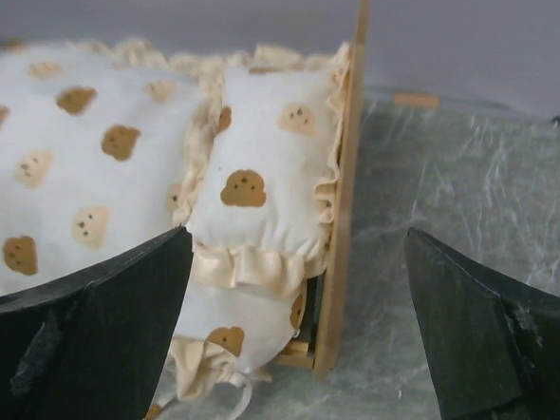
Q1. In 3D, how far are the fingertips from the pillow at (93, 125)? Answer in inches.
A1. 12.3 inches

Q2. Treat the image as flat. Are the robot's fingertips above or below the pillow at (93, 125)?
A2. below

